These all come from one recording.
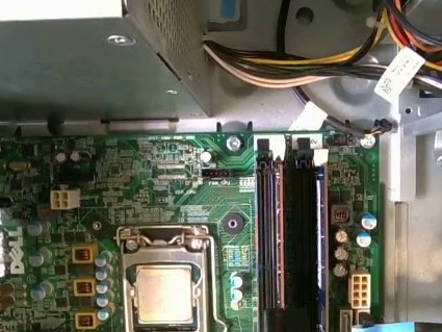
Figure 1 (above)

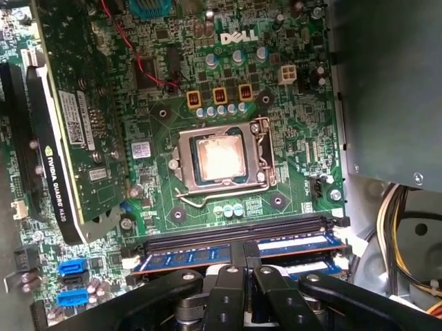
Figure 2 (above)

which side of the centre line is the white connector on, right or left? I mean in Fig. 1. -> Left
